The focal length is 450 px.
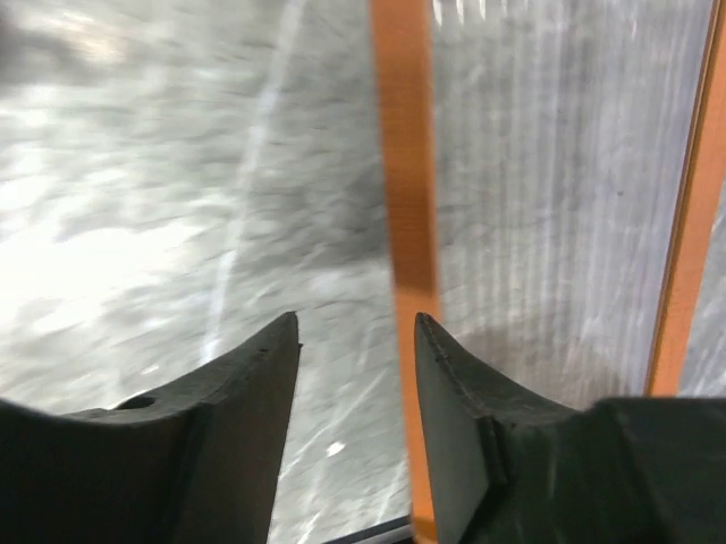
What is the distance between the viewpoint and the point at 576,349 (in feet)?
0.920

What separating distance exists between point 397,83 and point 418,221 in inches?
2.27

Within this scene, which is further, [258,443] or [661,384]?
[661,384]

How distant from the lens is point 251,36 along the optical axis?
16.4 cm

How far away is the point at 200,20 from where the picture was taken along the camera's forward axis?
0.518 feet

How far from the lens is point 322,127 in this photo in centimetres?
18.4

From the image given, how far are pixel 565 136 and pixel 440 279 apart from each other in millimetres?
95

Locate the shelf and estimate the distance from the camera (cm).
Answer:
(403, 170), 18.9 cm

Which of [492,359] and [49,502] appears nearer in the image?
[49,502]

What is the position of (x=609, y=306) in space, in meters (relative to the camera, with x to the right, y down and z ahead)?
(0.148, 0.023, 0.276)

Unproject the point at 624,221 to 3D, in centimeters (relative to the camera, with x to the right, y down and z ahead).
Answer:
(14.5, -2.8, 25.4)

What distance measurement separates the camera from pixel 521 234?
23.5 cm

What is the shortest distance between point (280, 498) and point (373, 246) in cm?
15.4

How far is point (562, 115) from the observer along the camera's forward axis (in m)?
0.216

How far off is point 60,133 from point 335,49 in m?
0.105

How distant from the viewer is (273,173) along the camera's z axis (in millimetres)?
185

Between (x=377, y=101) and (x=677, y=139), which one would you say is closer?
(x=377, y=101)

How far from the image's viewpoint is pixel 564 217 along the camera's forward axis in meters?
0.240
